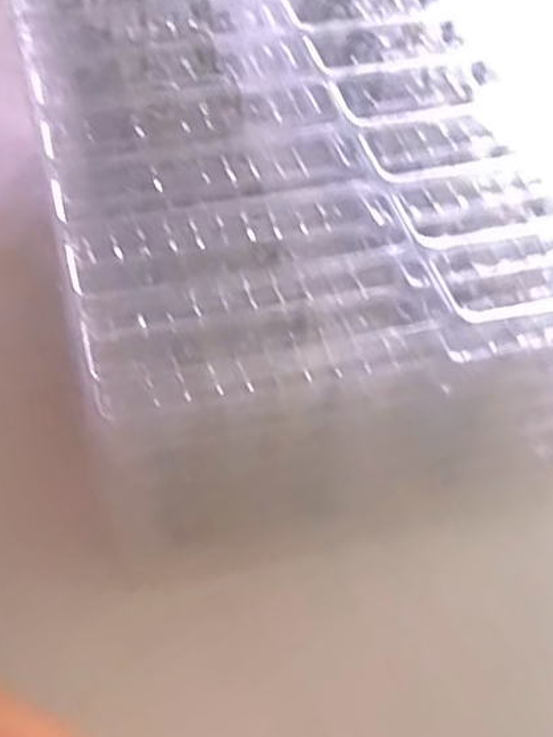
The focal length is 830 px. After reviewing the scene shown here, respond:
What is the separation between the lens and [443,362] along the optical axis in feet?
1.289

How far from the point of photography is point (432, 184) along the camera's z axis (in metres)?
0.469

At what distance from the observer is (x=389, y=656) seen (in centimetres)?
44.8

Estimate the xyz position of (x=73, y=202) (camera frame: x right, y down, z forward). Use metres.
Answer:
(-0.111, -0.089, 0.463)

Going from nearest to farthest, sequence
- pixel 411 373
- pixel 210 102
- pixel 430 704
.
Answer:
pixel 411 373, pixel 430 704, pixel 210 102

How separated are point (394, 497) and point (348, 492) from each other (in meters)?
0.031

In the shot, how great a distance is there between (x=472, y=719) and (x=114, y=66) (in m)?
0.458

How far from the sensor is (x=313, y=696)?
0.438 metres

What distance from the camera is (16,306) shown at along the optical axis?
1.983 ft

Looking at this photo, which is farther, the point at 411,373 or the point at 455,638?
the point at 455,638

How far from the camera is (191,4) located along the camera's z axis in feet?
1.930

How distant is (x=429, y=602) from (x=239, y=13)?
16.25 inches

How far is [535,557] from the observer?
0.479 metres

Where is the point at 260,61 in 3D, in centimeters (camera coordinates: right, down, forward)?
(-1.1, -19.9, 56.5)

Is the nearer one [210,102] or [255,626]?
[255,626]

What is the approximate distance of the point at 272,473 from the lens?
0.417m

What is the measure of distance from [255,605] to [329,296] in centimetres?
17.5

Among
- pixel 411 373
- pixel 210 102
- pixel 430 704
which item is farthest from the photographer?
pixel 210 102

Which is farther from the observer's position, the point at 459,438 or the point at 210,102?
the point at 210,102

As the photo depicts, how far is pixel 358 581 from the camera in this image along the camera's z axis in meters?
0.462

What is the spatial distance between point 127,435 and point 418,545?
0.633 ft

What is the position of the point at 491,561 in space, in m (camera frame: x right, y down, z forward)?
(0.124, 0.112, 0.474)

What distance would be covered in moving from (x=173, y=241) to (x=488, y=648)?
0.922 feet
